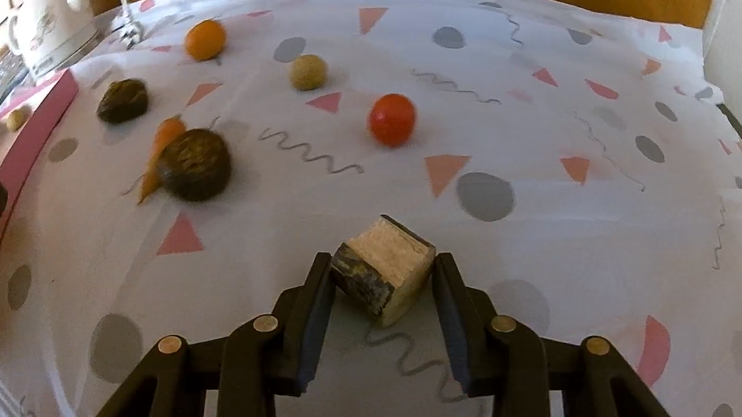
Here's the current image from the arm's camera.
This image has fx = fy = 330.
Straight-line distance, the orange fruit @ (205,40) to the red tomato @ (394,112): 19.6 cm.
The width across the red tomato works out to 2.4 cm.
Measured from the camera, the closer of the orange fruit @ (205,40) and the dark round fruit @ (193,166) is the dark round fruit.
